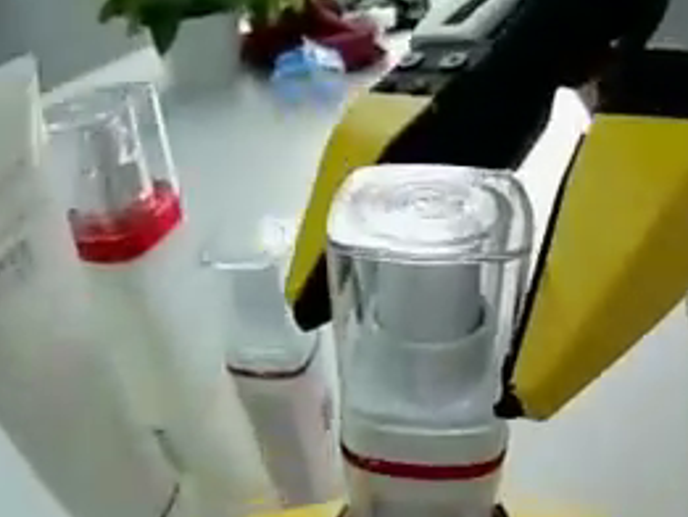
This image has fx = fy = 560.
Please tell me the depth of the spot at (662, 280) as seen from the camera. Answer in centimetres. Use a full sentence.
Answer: In this image, the depth of the spot at (662, 280) is roughly 7.1 centimetres.
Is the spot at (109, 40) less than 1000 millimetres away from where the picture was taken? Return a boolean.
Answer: false
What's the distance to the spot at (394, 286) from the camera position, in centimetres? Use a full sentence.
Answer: From the viewpoint of this photo, the spot at (394, 286) is 7.1 centimetres away.
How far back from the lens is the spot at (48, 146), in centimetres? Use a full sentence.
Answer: Along the camera's viewing axis, the spot at (48, 146) is 13.5 centimetres out.
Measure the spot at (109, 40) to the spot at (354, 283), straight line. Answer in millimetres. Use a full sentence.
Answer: A straight line from the spot at (109, 40) to the spot at (354, 283) would be 2651 millimetres long.
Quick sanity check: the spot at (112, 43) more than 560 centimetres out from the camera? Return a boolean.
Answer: false
